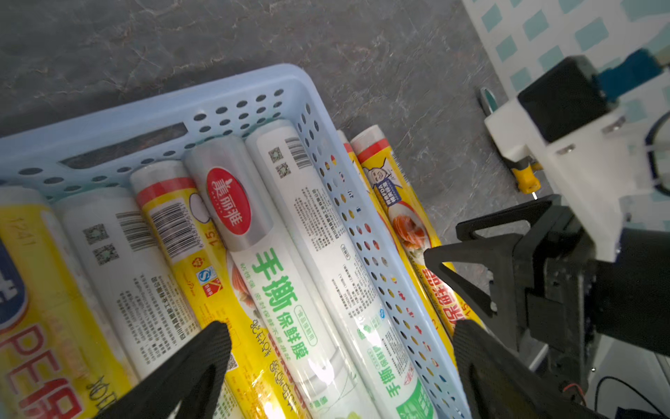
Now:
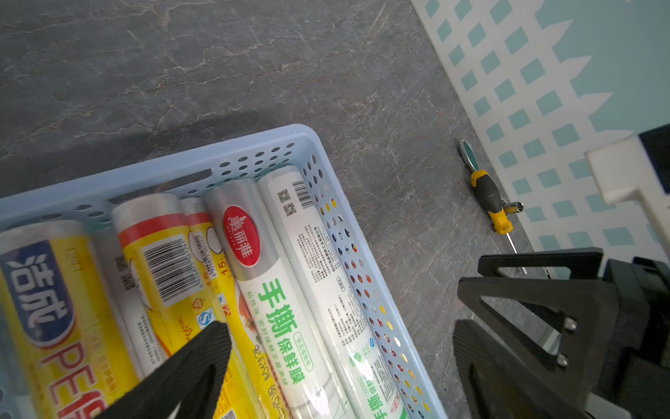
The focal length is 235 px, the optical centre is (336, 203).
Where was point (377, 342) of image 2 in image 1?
[388, 313]
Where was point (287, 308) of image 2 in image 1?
[285, 280]
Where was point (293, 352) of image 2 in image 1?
[294, 326]
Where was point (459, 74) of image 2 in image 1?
[479, 11]
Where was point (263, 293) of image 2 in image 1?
[257, 265]
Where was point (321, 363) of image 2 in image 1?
[326, 336]
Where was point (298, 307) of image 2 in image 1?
[299, 278]
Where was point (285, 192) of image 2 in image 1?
[277, 150]
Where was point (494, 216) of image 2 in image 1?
[519, 173]
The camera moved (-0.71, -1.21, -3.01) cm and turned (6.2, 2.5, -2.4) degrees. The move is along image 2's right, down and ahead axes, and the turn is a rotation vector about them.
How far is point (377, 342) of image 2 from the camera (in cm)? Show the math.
Match in image 1: (388, 313)
Lens distortion: small, but non-square pixels can throw off triangulation
Depth by eye ≈ 23.9 cm
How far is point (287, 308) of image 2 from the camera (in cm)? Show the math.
Match in image 1: (285, 280)
Lens distortion: small, but non-square pixels can throw off triangulation
Depth by eye ≈ 20.0 cm
